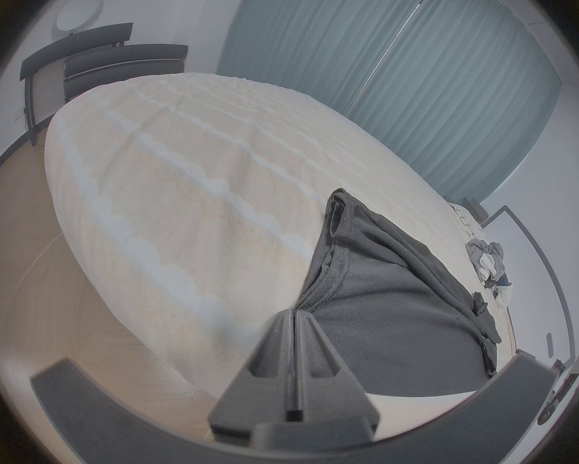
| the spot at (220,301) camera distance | 8.6 cm |
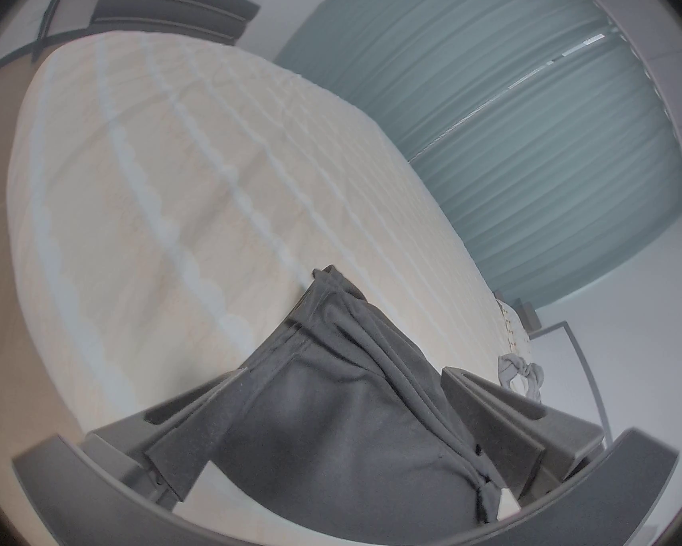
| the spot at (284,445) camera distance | 9.8 cm |
